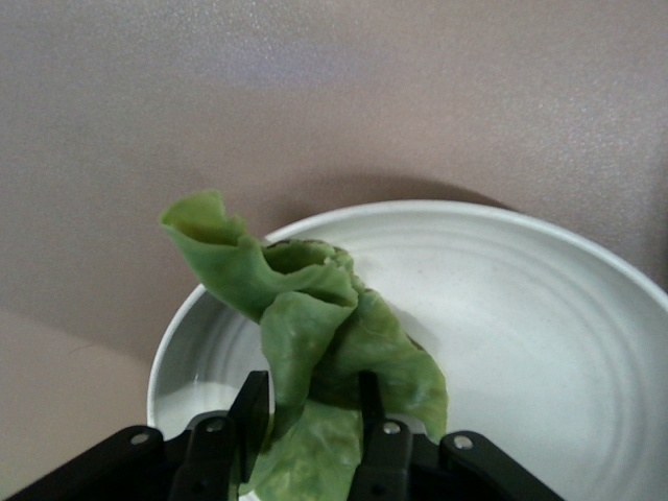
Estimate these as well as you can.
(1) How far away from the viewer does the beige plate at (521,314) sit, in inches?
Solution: 5.4 inches
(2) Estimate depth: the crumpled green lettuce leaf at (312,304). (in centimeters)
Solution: 11.4 centimeters
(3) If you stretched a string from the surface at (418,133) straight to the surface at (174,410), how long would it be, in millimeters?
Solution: 136 millimeters
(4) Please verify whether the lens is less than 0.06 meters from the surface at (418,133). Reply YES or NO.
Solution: NO
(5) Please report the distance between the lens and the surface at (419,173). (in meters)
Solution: 0.133 meters
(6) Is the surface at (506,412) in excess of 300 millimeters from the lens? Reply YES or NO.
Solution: NO
